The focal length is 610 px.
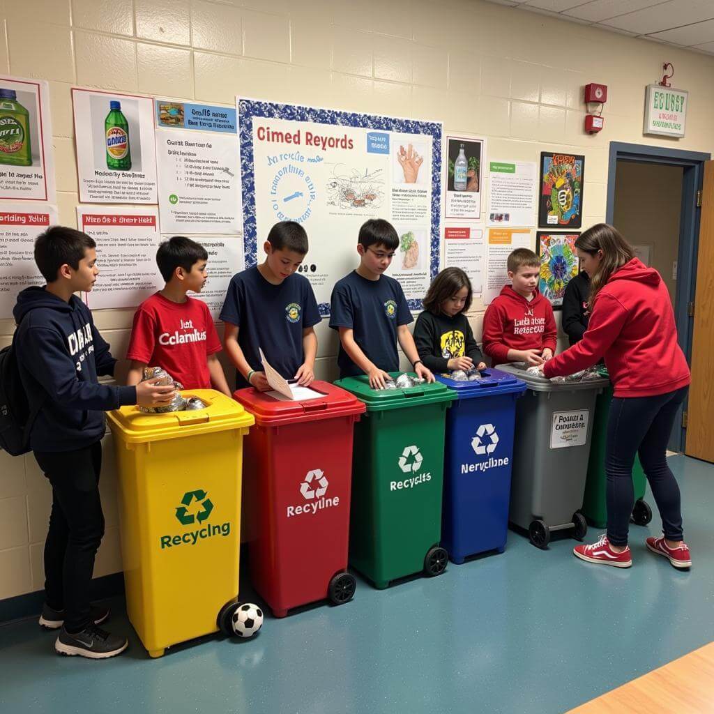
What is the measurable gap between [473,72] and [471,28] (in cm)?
23

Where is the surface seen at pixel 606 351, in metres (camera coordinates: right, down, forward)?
(1.21, -0.03, 2.95)

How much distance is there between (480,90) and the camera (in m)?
3.54

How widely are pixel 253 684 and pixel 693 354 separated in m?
3.98

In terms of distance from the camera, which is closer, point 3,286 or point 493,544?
point 3,286

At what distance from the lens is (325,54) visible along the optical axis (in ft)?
9.86

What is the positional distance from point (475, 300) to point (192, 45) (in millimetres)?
2049

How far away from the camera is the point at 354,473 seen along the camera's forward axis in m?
2.89

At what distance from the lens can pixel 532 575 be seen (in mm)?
2965

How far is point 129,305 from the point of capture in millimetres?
2689

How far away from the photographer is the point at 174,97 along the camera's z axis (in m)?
2.68

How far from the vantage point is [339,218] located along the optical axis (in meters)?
3.18

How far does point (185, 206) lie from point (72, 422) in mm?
1107

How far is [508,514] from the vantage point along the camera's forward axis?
3377 millimetres

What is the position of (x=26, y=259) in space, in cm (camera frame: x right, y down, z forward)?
(-133, -39, 245)

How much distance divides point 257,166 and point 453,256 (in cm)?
128

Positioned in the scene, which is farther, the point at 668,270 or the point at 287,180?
the point at 668,270

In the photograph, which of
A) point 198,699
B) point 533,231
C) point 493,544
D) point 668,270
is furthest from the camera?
point 668,270

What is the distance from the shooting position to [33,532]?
2.59 meters

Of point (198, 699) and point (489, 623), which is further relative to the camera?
point (489, 623)

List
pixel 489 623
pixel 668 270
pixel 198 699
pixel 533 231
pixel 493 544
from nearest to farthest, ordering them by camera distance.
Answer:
pixel 198 699, pixel 489 623, pixel 493 544, pixel 533 231, pixel 668 270

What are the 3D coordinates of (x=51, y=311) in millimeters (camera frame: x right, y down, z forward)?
(-1073, -160, 2141)

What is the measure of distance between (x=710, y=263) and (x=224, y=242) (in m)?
3.58
